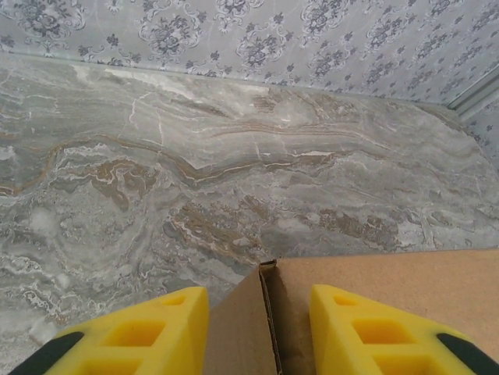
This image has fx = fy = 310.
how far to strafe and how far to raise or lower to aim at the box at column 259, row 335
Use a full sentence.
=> The planar move that aligns the end effector with the box at column 259, row 335 is 0.001 m right and 0.014 m down.
